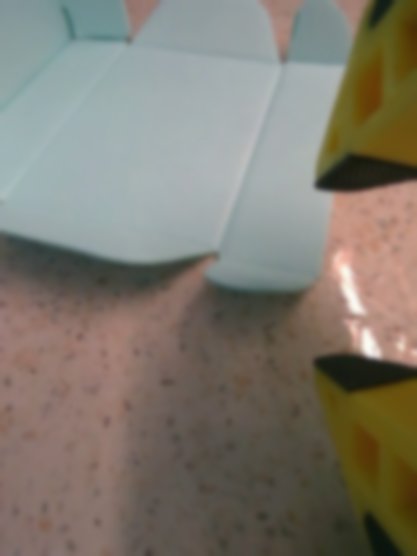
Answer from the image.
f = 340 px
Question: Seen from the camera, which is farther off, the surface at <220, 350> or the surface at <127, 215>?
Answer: surface at <127, 215>

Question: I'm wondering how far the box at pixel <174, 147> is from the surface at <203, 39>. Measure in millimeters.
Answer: 106

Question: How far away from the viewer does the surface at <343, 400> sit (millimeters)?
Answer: 71

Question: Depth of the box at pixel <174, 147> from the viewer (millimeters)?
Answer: 167

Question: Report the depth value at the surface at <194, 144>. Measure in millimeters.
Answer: 167

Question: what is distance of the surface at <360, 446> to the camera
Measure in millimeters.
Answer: 69

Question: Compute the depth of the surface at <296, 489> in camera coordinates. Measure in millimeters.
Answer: 95

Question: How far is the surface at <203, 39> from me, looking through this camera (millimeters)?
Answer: 219

